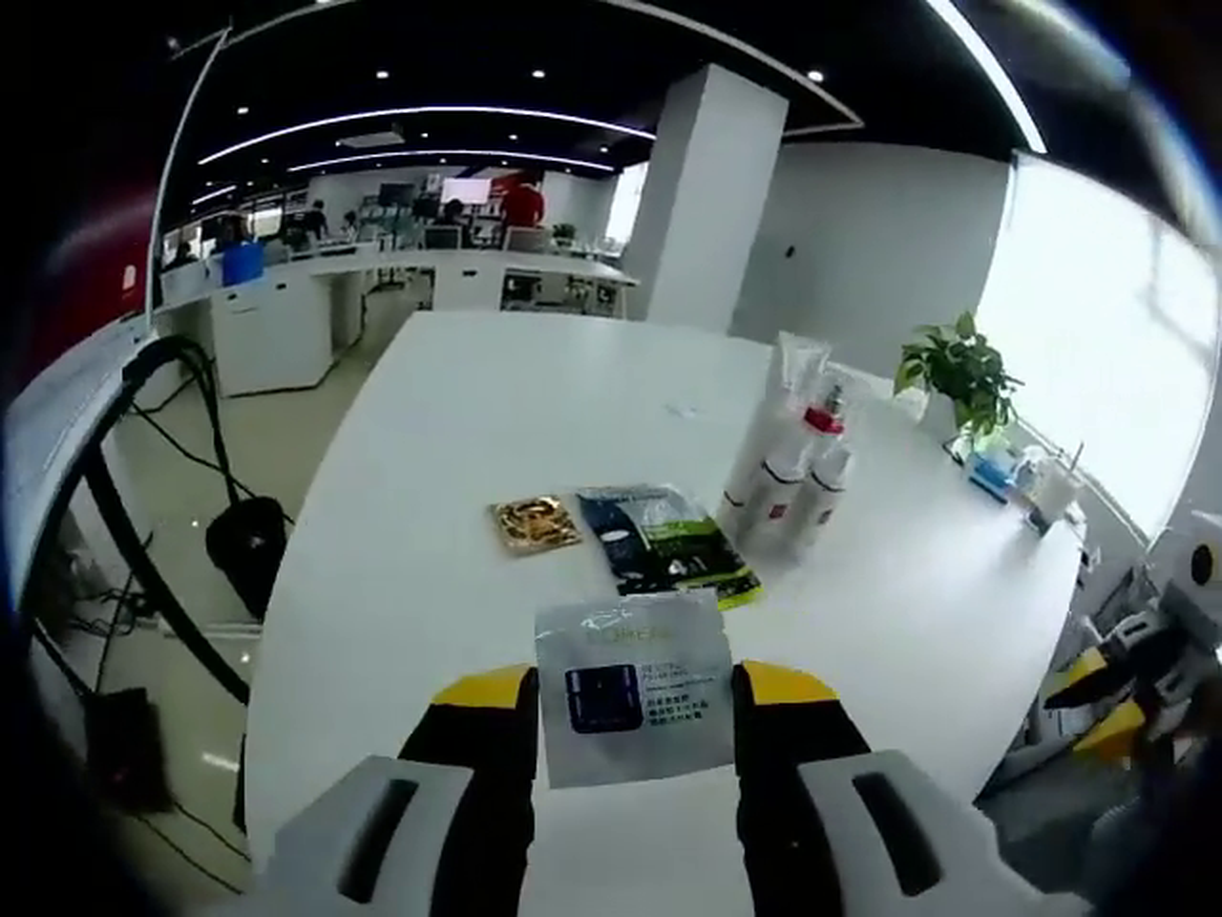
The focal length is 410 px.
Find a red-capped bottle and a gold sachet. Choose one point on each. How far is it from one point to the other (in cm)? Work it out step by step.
Red-capped bottle: at (821, 421), depth ≈ 30.1 cm
Gold sachet: at (533, 522), depth ≈ 31.1 cm
Offset in the image plane ≈ 24.6 cm
Depth offset = 31.1 - 30.1 = 1.0 cm
Distance = √(offset in the image plane² + depth offset²) = √(24.6² + 1.0²) = 24.6 cm
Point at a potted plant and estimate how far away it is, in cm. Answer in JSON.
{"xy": [955, 371], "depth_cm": 77.7}
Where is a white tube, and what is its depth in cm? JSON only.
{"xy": [783, 436], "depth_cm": 29.7}
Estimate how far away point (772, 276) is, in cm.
291.8
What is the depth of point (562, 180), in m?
4.425
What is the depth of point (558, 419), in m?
0.465
